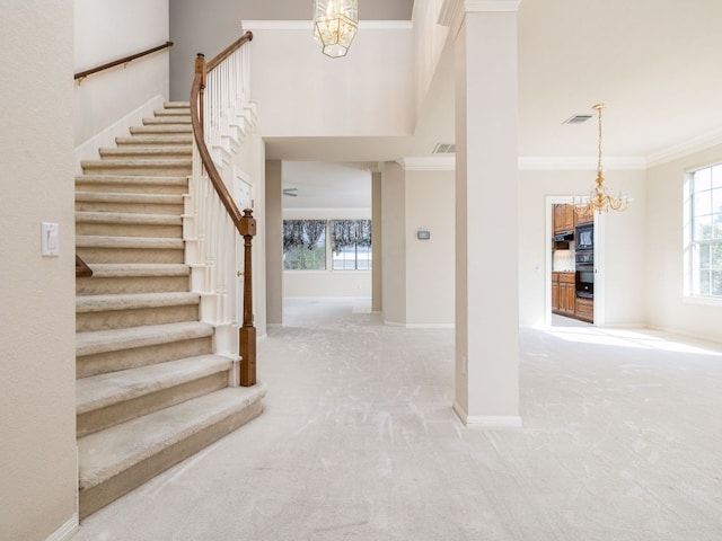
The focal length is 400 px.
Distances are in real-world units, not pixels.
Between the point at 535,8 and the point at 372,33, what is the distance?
299cm

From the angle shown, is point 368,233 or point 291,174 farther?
point 368,233

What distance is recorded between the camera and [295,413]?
271cm

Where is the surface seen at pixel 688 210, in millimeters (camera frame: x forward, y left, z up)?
(5734, -4669, 860)

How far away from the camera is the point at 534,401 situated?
9.57ft

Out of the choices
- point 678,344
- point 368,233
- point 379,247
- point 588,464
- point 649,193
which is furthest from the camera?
point 368,233

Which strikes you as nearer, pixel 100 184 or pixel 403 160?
pixel 100 184

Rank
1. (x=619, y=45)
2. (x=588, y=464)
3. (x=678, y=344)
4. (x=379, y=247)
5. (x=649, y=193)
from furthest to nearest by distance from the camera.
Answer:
(x=379, y=247), (x=649, y=193), (x=678, y=344), (x=619, y=45), (x=588, y=464)

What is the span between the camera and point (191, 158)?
388cm

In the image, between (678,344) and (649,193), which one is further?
(649,193)

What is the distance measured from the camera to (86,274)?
1.82 m

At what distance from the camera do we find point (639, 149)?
5973 millimetres

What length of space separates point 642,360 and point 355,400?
10.6 ft

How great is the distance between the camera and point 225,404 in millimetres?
2350

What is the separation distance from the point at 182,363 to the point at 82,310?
2.06 ft

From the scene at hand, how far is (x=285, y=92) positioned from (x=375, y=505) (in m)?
4.92

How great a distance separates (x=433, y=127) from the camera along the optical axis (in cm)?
493

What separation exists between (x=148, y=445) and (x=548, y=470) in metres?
1.88

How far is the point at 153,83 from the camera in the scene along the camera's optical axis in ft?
18.5

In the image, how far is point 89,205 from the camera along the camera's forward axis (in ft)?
10.8

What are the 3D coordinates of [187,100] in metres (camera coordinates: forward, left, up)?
(5.96, 2.56, 2.51)

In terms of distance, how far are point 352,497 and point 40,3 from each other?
2171 mm

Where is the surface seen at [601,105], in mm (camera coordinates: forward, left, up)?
(4305, -2576, 1768)
